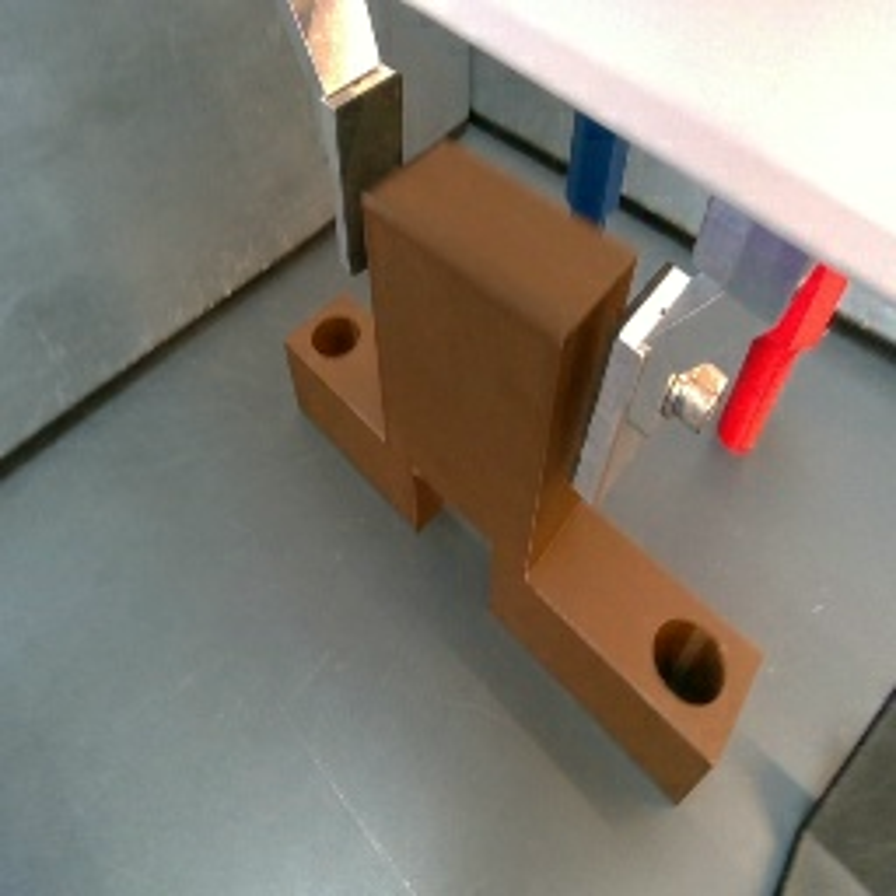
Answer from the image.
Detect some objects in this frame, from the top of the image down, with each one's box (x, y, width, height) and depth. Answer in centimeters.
1. blue plastic part: [567, 112, 59, 112]; 21.4 cm
2. red plastic part: [718, 266, 129, 189]; 17.5 cm

